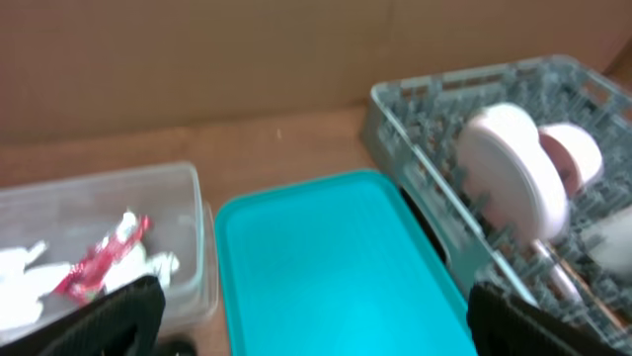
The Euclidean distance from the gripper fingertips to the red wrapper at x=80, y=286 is 44.0 centimetres.
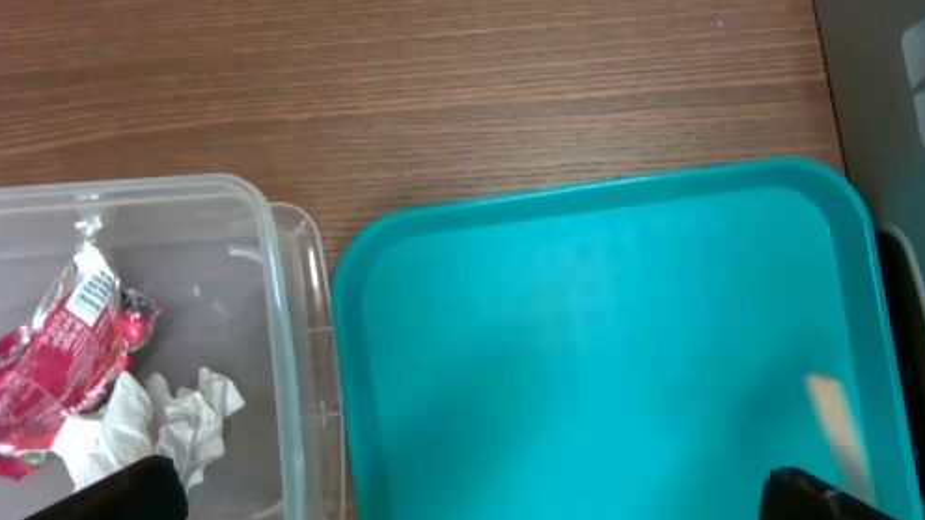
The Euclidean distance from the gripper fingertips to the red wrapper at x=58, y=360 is 28.7 centimetres.
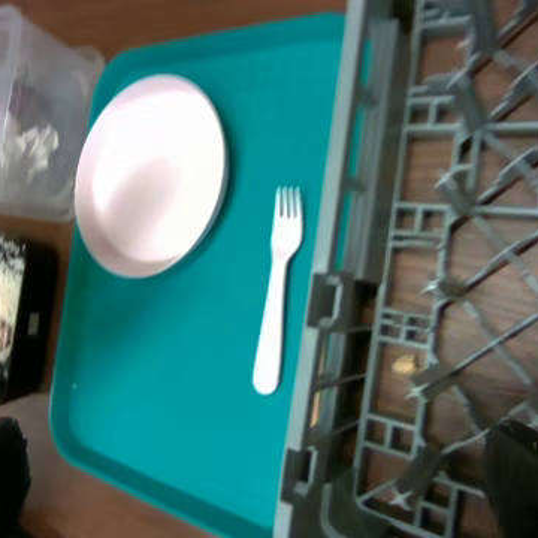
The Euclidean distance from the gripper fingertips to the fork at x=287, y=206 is 29.7 centimetres.
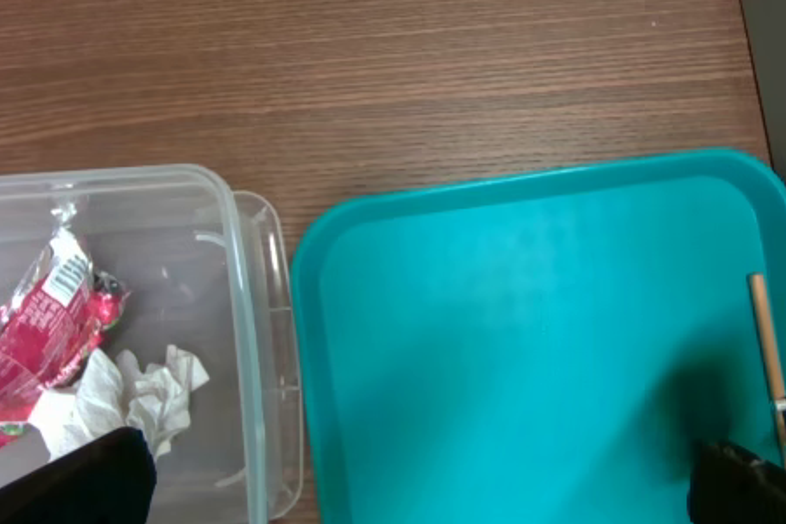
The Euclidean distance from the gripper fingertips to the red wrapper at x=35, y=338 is 28.7 centimetres.
